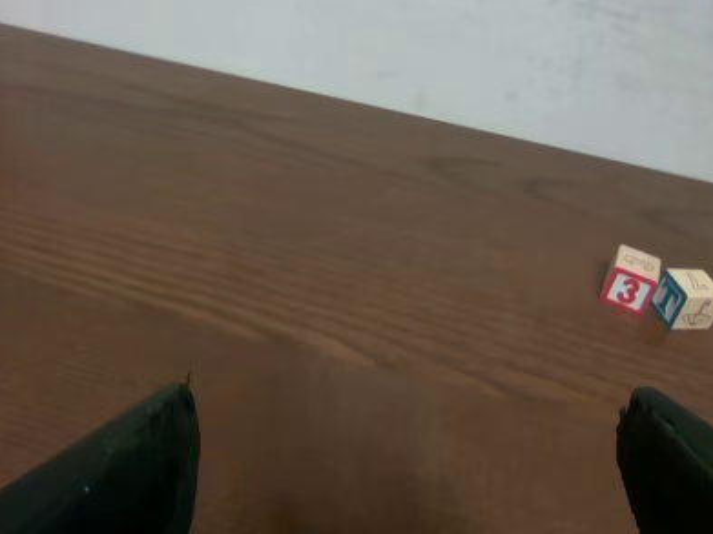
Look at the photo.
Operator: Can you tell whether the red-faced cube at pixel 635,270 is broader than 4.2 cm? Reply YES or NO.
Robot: NO
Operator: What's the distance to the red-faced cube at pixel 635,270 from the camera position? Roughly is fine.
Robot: 39 cm
